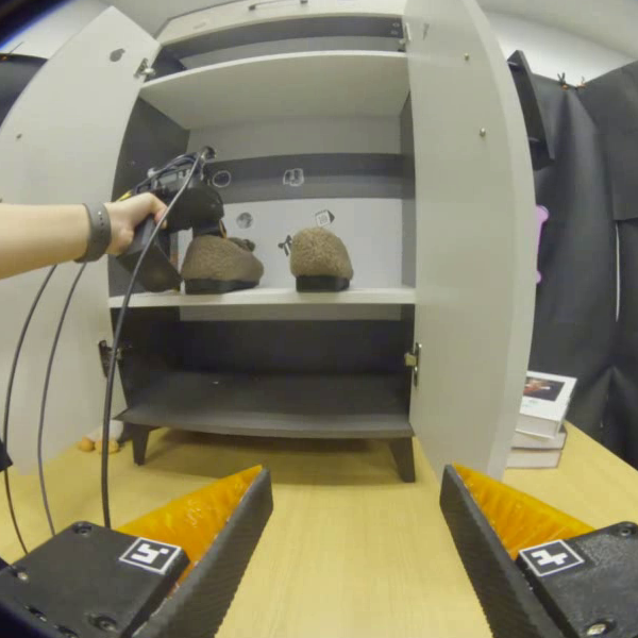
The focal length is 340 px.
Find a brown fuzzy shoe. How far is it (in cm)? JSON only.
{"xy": [318, 259], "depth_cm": 38.3}
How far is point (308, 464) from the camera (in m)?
0.537
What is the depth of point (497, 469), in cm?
21.8
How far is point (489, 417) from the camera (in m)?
0.223
